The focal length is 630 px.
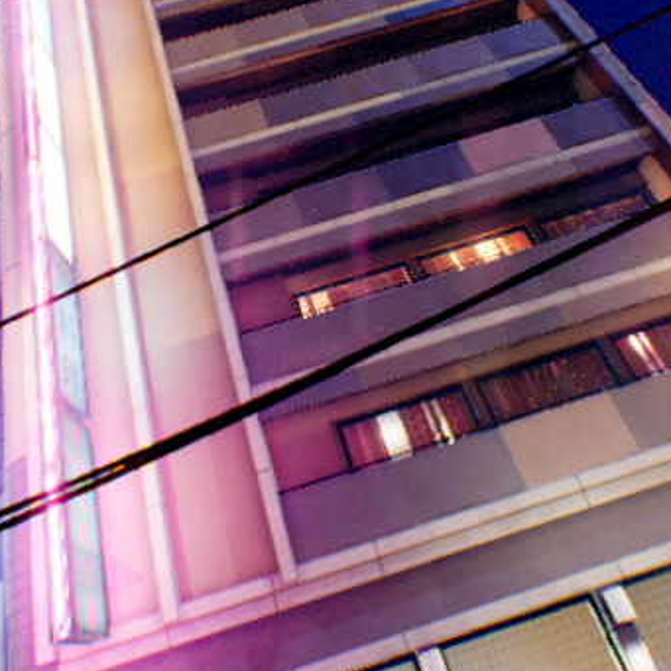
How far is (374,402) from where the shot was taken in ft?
43.6

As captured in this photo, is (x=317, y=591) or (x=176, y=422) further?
(x=176, y=422)

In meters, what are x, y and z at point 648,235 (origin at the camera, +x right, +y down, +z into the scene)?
(6.26, -2.13, 13.00)

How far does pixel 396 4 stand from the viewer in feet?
54.0

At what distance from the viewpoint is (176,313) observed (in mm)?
13005

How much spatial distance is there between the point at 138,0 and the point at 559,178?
13.3 metres

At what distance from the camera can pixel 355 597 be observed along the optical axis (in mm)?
10791

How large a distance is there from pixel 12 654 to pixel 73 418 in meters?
3.80

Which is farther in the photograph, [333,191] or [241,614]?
[333,191]

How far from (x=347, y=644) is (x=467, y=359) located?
19.0 feet

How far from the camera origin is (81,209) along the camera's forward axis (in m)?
14.3

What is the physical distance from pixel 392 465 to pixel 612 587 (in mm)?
3598

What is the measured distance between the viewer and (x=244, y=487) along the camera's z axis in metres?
11.5

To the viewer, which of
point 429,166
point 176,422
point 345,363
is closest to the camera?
point 345,363

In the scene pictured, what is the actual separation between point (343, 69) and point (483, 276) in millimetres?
8381

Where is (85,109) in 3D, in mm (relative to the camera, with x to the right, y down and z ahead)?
(-6706, -6098, 15701)

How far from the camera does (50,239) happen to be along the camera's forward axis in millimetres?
11987

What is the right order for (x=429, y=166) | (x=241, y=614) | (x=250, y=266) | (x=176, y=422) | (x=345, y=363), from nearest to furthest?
1. (x=345, y=363)
2. (x=241, y=614)
3. (x=176, y=422)
4. (x=250, y=266)
5. (x=429, y=166)

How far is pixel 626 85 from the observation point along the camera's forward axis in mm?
14526

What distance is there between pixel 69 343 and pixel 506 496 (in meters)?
8.19

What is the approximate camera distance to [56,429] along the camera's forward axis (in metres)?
10.3

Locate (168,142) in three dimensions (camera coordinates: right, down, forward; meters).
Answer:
(-4.22, -4.90, 15.03)

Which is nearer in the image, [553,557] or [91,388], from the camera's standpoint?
[553,557]
